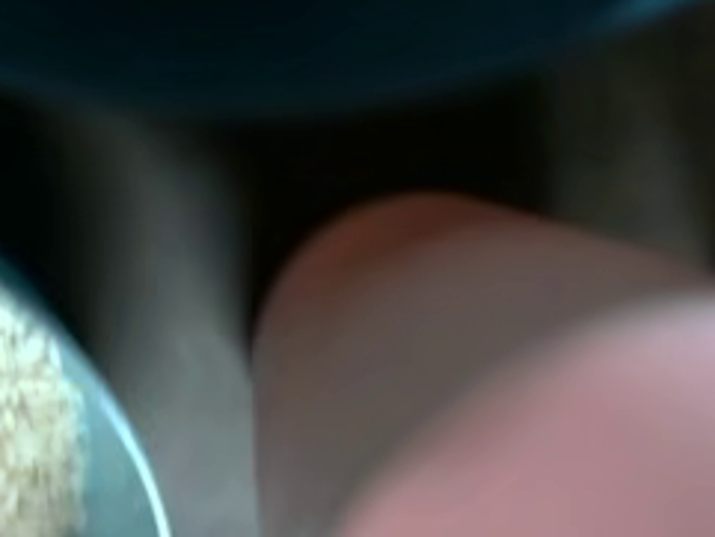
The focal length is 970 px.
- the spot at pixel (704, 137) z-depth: 178 millimeters
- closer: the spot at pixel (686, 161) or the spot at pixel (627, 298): The spot at pixel (627, 298)
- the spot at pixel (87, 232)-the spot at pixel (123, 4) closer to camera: The spot at pixel (123, 4)
